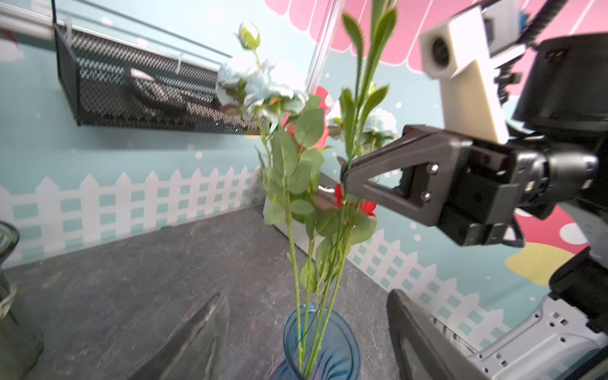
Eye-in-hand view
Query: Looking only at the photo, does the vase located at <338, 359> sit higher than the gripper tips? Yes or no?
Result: No
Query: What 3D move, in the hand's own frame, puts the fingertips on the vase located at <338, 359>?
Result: Right 1.6 inches, down 9.0 inches, forward 3.5 inches
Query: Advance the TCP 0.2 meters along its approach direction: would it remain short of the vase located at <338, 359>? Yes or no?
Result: No
